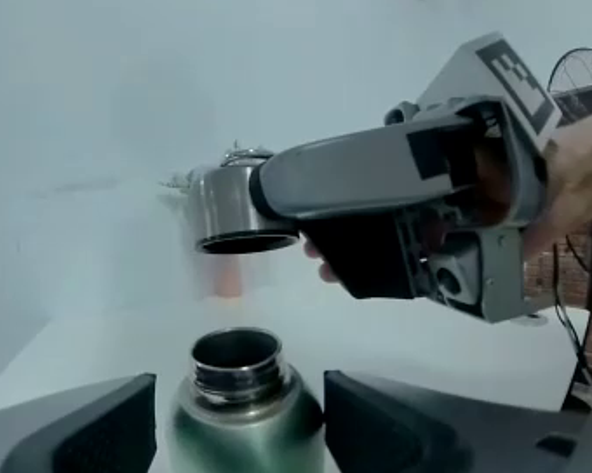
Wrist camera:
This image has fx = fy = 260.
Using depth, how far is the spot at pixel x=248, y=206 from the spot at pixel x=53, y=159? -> 581 mm
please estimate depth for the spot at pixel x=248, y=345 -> 85 mm
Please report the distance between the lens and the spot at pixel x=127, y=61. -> 465 mm
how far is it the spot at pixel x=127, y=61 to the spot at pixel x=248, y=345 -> 688 mm
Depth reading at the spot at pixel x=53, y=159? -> 391 mm
